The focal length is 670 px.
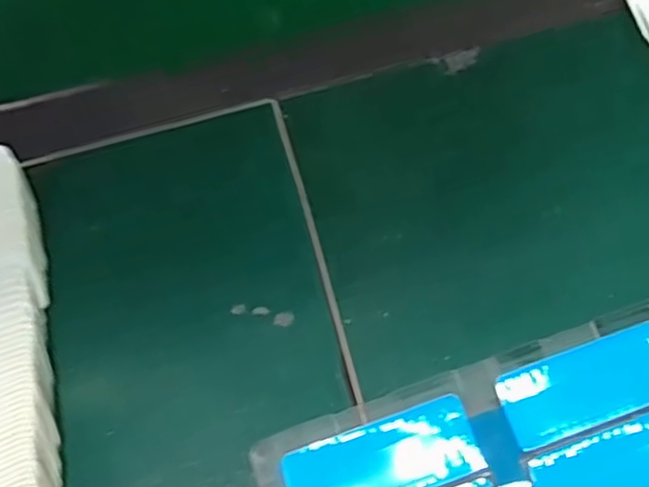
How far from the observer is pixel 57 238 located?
39.5 cm

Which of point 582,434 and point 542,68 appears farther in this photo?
point 542,68

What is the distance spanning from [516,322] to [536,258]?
3.6cm

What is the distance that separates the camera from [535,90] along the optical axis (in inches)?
14.64

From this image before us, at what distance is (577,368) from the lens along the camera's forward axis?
285mm

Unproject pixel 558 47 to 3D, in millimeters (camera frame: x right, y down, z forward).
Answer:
(135, -113, 377)

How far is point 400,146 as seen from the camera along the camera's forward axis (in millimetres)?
384

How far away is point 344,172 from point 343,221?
31 mm

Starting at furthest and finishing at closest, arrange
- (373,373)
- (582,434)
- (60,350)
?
(60,350), (373,373), (582,434)

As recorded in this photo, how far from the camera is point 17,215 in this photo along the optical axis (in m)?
0.39

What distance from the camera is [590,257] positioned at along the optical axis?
12.82 inches

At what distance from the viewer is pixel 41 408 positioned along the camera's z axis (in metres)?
0.34

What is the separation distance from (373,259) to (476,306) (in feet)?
0.20

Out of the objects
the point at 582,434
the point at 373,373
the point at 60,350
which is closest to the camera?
the point at 582,434

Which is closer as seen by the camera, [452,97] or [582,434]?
[582,434]

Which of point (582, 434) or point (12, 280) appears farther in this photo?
point (12, 280)

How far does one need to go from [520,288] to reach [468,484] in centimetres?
10.6

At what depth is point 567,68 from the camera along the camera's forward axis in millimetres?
369

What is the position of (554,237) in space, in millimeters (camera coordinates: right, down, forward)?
(120, -4, 336)

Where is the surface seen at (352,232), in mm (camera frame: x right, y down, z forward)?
(17, -6, 363)

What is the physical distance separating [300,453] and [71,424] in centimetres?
11.7

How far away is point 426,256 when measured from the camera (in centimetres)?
35.0

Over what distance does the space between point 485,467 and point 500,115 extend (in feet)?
0.65
